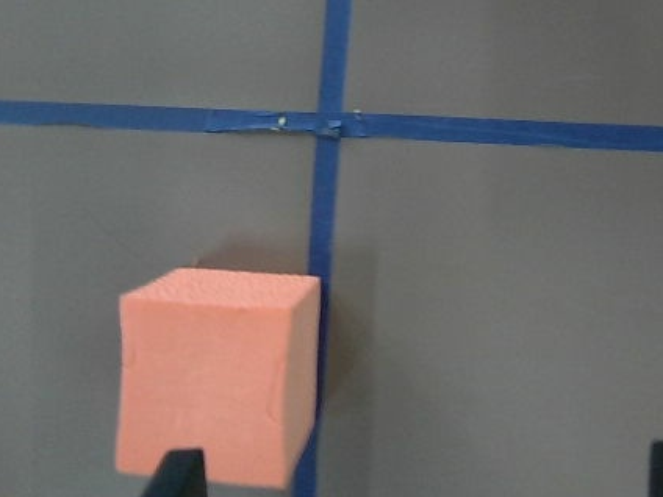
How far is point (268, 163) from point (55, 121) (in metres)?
0.090

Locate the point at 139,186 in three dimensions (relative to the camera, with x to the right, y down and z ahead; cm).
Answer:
(-7.9, -2.6, 30.2)

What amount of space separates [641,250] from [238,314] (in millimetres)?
157

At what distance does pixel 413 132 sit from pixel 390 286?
0.063m

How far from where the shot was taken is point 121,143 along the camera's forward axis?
11.82 inches

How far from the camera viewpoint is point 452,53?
0.910 ft

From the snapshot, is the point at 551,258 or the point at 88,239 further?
the point at 88,239

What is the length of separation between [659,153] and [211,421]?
0.192 m

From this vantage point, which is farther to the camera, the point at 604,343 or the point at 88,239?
the point at 88,239

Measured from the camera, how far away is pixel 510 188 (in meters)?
0.282

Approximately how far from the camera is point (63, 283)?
1.023 ft

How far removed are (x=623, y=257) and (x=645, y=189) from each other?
0.090 ft

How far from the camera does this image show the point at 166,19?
29.0cm

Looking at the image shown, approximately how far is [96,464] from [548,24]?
26.0cm

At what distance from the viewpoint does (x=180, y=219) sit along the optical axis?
30.1 cm

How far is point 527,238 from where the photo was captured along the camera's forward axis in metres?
0.284

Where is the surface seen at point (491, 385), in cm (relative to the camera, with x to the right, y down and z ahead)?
(6.5, 5.5, 29.4)

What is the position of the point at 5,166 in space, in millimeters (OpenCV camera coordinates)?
(-136, -34, 308)

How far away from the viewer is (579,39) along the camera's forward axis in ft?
0.886

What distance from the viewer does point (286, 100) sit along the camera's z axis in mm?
289

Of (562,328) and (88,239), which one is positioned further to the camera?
(88,239)
